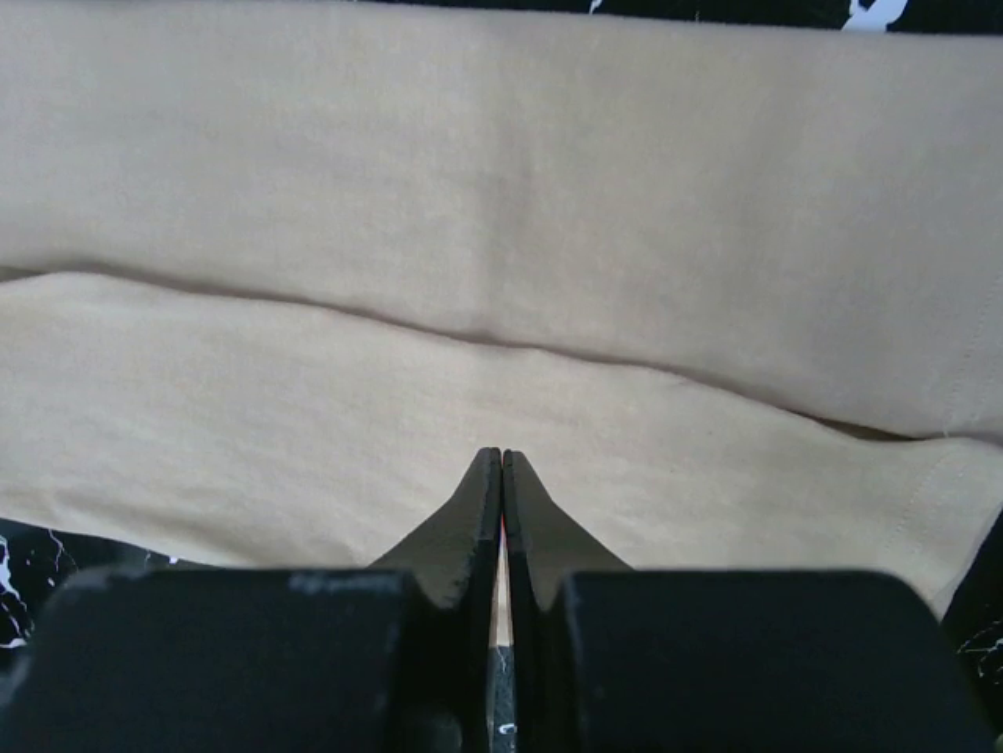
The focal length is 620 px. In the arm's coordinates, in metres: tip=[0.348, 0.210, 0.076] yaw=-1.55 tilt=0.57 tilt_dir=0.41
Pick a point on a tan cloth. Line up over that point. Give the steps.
Tan cloth: at (754, 212)
Going straight down, the gripper lands at: (546, 381)
Offset right in the image ≈ 0.059 m
Offset up in the image ≈ 0.055 m
Image right, in the arm's axes = (cos(yaw), sin(yaw)) = (cos(-1.55), sin(-1.55)) = (0.021, -1.000)
Image up, in the arm's axes = (-sin(yaw), cos(yaw)) = (1.000, 0.021)
Move = offset right × image right + offset up × image up = 0.059 × (0.021, -1.000) + 0.055 × (1.000, 0.021) = (0.056, -0.058) m
Goal = tip + move = (0.348, 0.210) + (0.056, -0.058) = (0.404, 0.152) m
Length of the move = √(0.056² + (-0.058)²) = 0.081 m
Lined up before the move (within 0.02 m)? 0.081 ≥ 0.02, so no
